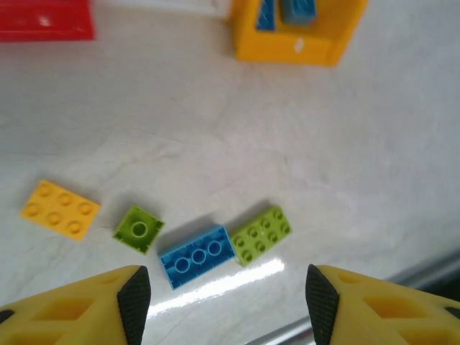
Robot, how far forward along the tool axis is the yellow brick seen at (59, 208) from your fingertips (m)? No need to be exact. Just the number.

0.12

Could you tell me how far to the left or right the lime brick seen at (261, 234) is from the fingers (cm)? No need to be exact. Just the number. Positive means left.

-3

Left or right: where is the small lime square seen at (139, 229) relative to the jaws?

left

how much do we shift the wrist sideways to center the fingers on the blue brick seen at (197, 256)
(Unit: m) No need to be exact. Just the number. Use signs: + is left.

+0.03

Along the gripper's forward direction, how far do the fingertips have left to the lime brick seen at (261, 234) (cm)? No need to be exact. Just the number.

15

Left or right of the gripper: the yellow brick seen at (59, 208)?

left

